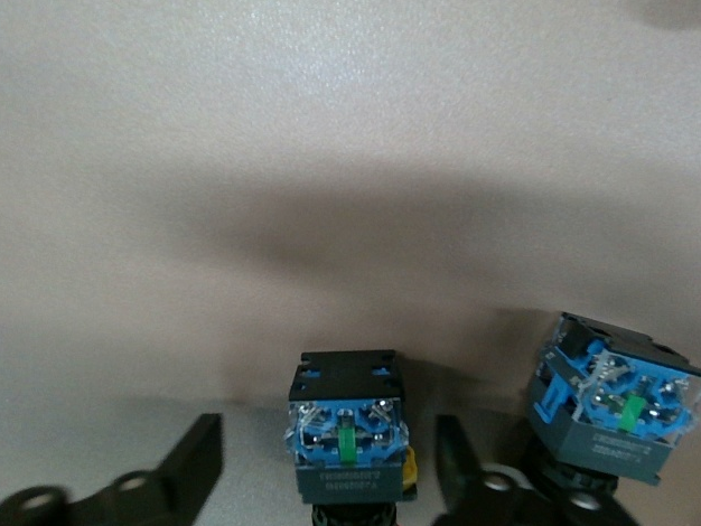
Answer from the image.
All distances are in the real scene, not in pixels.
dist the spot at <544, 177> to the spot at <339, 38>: 73 mm.
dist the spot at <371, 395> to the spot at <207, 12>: 119 mm.
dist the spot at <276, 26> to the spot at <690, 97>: 120 mm.
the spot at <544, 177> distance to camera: 131 mm.
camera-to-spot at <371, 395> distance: 134 mm.
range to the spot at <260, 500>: 171 mm.
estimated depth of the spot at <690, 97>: 123 mm.
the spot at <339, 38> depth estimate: 120 mm.
